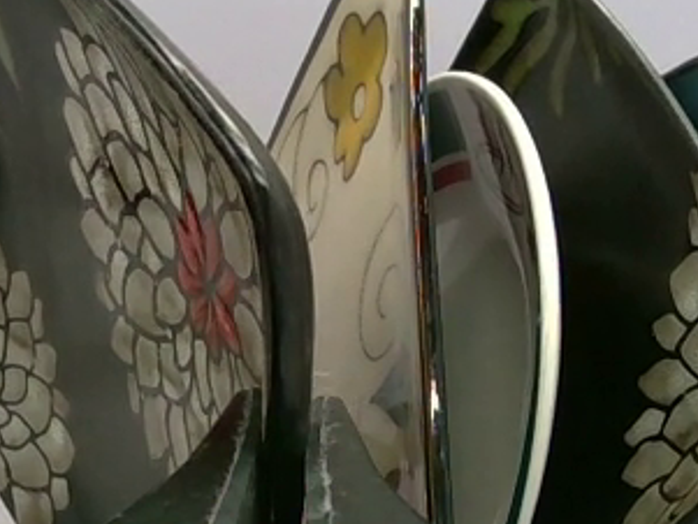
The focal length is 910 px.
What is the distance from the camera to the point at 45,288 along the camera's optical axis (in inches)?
9.25

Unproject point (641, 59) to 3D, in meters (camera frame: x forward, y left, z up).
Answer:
(0.264, -0.083, 0.058)

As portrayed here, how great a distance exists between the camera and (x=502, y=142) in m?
0.259

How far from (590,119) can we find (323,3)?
0.252 m

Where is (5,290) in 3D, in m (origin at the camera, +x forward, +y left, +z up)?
(0.252, 0.096, -0.008)

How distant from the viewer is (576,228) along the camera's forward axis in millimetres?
283

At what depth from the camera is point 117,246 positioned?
0.655ft

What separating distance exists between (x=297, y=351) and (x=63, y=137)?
0.311 feet

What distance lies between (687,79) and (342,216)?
10.9 centimetres

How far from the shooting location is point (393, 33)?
0.833ft

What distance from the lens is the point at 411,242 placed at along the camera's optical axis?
23.6 centimetres

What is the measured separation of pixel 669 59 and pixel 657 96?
315mm

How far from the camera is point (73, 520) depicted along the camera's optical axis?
0.258 meters

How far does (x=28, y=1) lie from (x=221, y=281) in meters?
0.081

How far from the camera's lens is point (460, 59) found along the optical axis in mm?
341

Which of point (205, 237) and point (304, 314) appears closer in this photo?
point (304, 314)

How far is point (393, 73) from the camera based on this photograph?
252 mm

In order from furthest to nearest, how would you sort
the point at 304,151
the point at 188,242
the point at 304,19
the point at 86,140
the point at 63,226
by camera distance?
1. the point at 304,19
2. the point at 304,151
3. the point at 63,226
4. the point at 86,140
5. the point at 188,242

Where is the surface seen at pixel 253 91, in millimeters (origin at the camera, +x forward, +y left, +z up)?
(505, 53, 93)

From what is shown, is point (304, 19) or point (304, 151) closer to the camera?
point (304, 151)

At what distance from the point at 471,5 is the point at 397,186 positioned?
307 mm

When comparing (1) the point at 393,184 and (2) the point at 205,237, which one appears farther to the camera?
(1) the point at 393,184

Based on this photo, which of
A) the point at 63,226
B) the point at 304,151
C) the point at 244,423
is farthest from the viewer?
the point at 304,151
